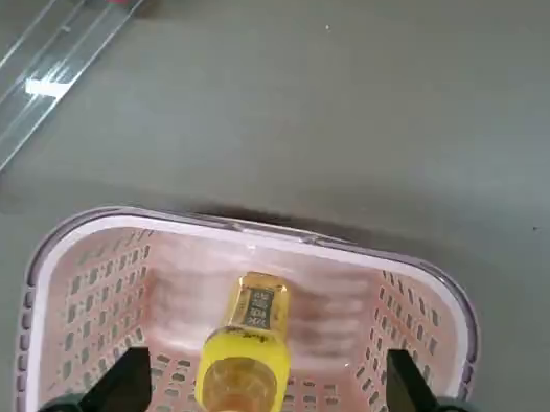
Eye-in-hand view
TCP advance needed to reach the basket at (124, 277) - 208 millimeters
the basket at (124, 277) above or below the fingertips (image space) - Above
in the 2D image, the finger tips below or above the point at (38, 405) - Above
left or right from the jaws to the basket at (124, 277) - Left
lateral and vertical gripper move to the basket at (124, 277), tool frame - 148 millimeters left, 26 millimeters down
